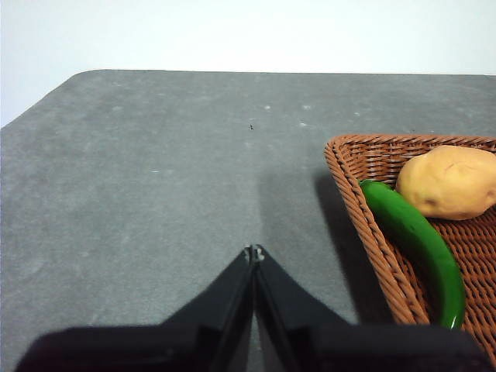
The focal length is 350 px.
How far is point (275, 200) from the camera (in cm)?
35.8
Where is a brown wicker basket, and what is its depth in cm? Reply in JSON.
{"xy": [374, 156], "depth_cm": 35.0}
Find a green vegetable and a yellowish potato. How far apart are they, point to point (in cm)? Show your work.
Green vegetable: at (400, 220), depth ≈ 27.4 cm
Yellowish potato: at (448, 181), depth ≈ 28.2 cm
Gap in the image plane ≈ 5.1 cm
Depth gap = 28.2 − 27.4 = 0.8 cm
Distance = √(gap in the image plane² + depth gap²) = √(5.1² + 0.8²) = 5.2 cm
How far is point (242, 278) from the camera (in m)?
0.102
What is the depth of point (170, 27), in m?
0.657
